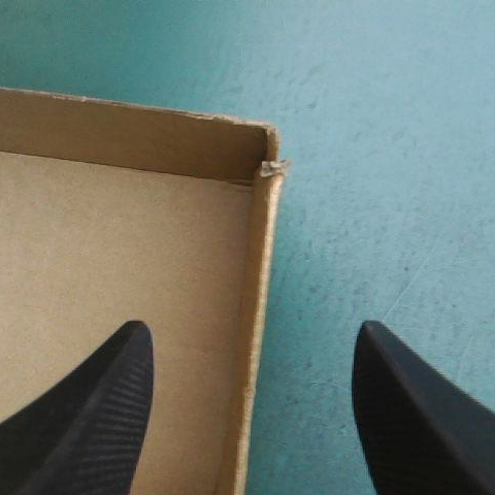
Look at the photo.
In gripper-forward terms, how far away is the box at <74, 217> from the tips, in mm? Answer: I'd say 158 millimetres.
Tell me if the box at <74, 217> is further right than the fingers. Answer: No
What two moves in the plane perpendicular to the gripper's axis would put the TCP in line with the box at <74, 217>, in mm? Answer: Shift 94 millimetres to the left and 22 millimetres down.
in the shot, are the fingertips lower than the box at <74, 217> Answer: Yes.
